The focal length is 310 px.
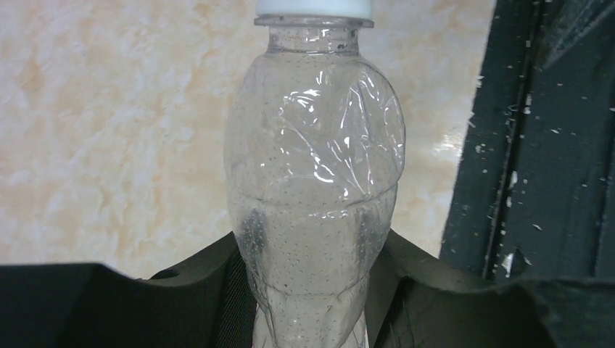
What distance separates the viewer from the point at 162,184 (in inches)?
11.53

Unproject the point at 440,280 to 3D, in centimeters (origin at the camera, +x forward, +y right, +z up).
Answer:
(7.0, 2.9, -2.4)

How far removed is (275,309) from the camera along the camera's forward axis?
0.09 metres

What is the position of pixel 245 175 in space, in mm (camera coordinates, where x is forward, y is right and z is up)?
(81, -17, 0)

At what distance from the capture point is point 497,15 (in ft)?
0.91

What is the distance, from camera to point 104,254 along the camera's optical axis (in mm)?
289

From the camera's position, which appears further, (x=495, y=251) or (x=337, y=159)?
(x=495, y=251)

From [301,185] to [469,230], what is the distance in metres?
0.21

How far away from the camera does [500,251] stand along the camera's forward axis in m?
0.24

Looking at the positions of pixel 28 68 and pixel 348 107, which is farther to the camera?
pixel 28 68

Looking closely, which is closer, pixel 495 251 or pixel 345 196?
pixel 345 196

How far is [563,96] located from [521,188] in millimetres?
83

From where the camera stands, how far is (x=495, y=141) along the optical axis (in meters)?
0.26

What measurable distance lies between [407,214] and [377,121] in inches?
7.28

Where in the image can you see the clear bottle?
[315,167]

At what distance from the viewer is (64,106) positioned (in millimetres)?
329

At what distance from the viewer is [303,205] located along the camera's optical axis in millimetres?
77

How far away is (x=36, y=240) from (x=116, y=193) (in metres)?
0.09
